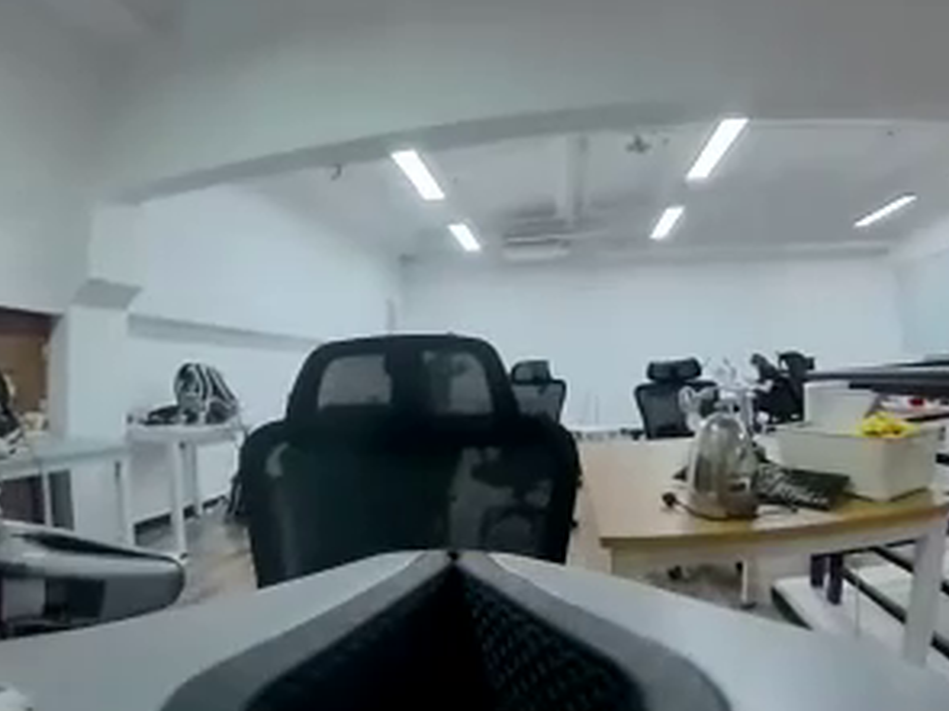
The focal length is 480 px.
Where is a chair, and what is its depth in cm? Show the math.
Location: (410, 458)
Edges: (243, 466), (573, 440)
Span in pixels = sqrt((573 - 243)^2 + (466 - 440)^2) = 331 px
Real span: about 51.2 cm
Depth = focal length * real span / span in pixels = 480 * 51.2 / 331 = 74.2 cm
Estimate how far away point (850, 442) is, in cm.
88.6
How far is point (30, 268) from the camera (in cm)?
214.4
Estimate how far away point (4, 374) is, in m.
2.02
